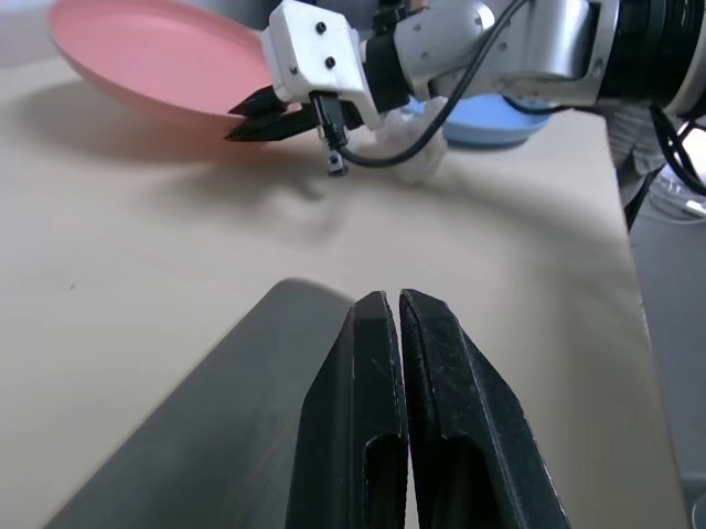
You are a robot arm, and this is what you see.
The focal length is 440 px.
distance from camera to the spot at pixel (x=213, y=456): 0.158 m
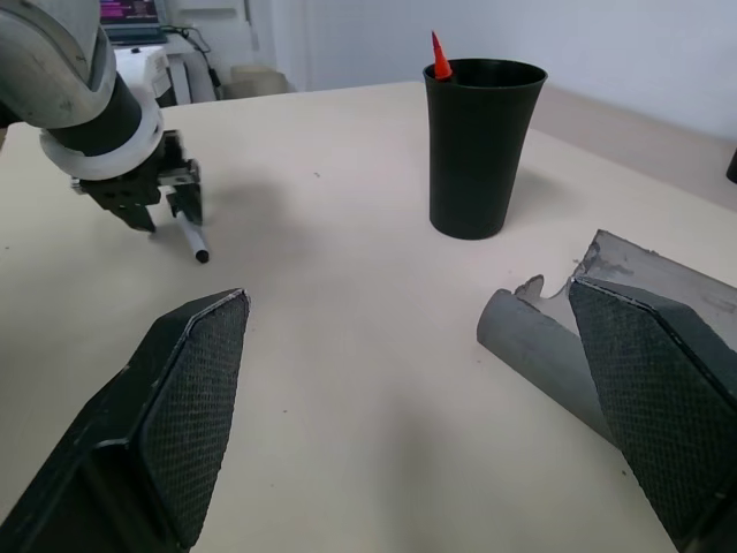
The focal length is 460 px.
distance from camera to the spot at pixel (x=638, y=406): 0.076 m
